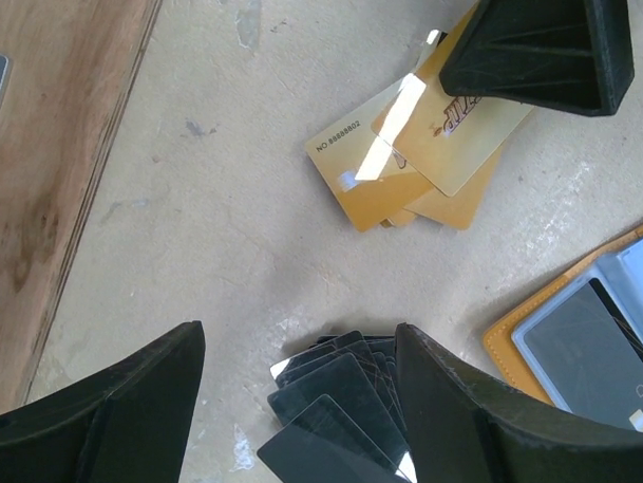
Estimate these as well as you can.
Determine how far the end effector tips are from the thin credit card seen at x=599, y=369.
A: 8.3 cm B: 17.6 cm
B

